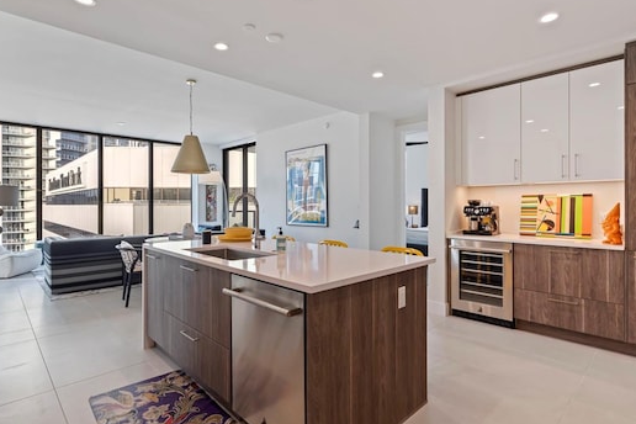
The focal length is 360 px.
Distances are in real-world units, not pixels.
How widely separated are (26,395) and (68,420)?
0.50 m

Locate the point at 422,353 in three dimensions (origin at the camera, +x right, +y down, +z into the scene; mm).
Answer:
(620, 847, 2205)

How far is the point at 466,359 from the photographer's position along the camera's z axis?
293 cm

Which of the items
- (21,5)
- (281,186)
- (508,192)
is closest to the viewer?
(21,5)

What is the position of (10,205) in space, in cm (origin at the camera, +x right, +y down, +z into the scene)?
(-448, -10, 494)

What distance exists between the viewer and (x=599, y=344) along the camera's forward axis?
3234 mm

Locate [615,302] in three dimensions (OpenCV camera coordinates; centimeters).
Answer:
(245, 74, 311)

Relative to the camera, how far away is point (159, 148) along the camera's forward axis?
813cm

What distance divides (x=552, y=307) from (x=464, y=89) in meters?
2.40

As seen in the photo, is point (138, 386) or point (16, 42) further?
point (16, 42)

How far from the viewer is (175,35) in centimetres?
272

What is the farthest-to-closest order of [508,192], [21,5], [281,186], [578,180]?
[281,186] → [508,192] → [578,180] → [21,5]

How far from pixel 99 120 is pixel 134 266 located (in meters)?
3.21

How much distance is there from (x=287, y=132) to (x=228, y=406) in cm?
530

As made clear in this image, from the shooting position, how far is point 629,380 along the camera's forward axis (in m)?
2.65

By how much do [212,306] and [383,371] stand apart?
1.04 meters

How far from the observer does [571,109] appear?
345cm

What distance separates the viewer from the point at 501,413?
86.1 inches

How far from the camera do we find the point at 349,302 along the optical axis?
1710mm

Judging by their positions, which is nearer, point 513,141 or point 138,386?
point 138,386

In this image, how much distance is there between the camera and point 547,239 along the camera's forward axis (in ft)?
11.5

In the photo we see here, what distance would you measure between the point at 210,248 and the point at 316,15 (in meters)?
1.88

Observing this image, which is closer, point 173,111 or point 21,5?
point 21,5
